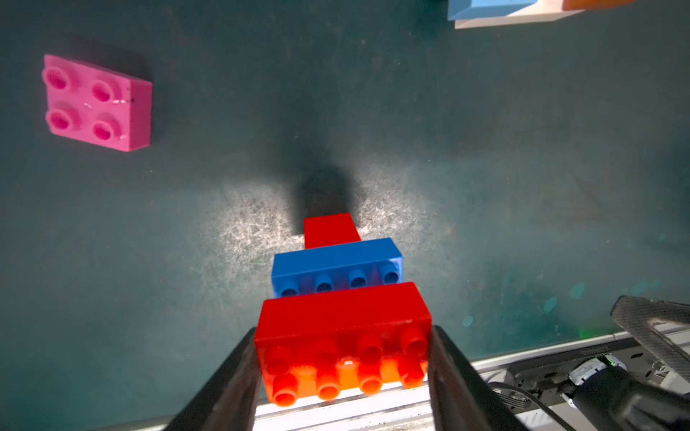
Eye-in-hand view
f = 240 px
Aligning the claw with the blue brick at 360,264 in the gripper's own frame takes 0.3 inches to the right and 0.9 inches up.
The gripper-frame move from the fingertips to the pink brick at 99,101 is 4.3 inches to the left, 3.2 inches up and 2.2 inches forward.
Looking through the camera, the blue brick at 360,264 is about 4.0 inches away.
